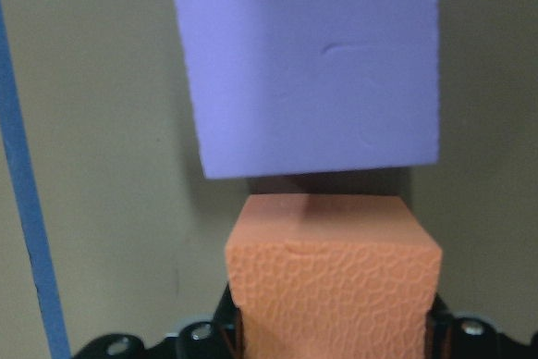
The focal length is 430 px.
On the wrist cam picture, the purple block at column 311, row 59 is away from where the fingers aim, vertically, by seventy-eight millimetres up.
Measured at the fingertips, my distance to the orange block at column 335, row 272 is thirty-eight millimetres.
The arm's lateral step to align the jaws with the purple block at column 311, row 59 is seven millimetres to the left.
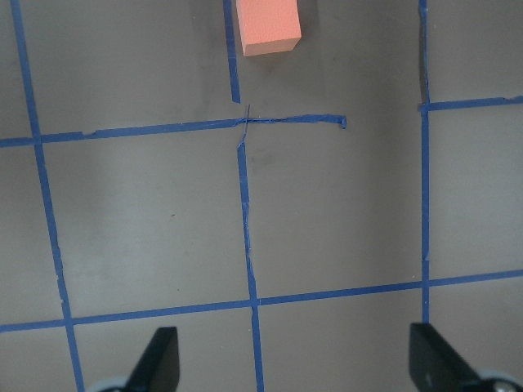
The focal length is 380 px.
On the wrist cam picture, the orange block is away from where the fingers aim, vertically, by two hundred fifteen millimetres up.
The arm's lateral step to align the jaws with the orange block is seven millimetres to the left.
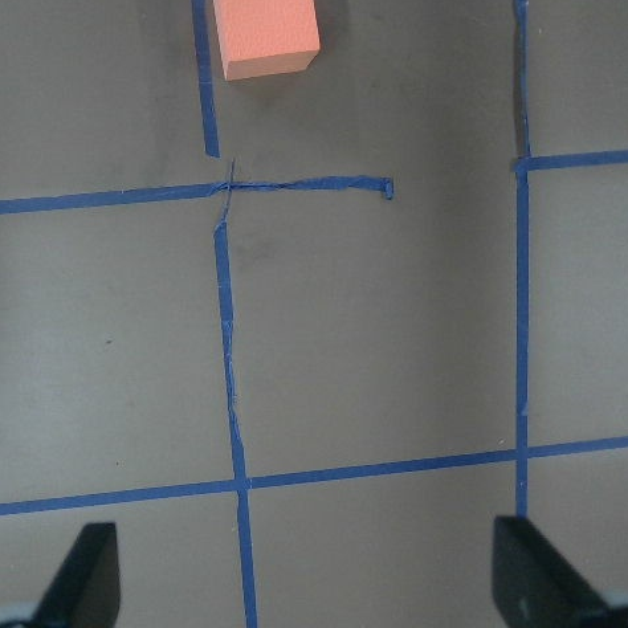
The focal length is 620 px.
On the wrist cam picture, the orange block is away from where the fingers aim, vertically, by two hundred thirteen millimetres up.
The arm's lateral step to align the jaws with the orange block is seven millimetres to the left.
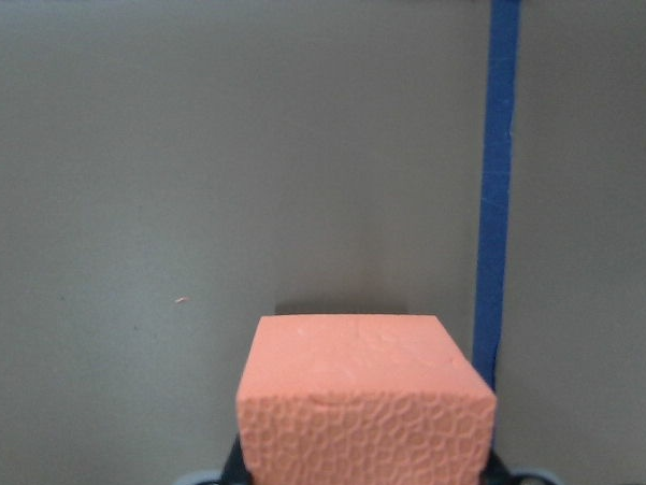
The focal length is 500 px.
On the wrist cam picture, the orange block is away from where the fingers aim, vertically, by twenty-three millimetres up.
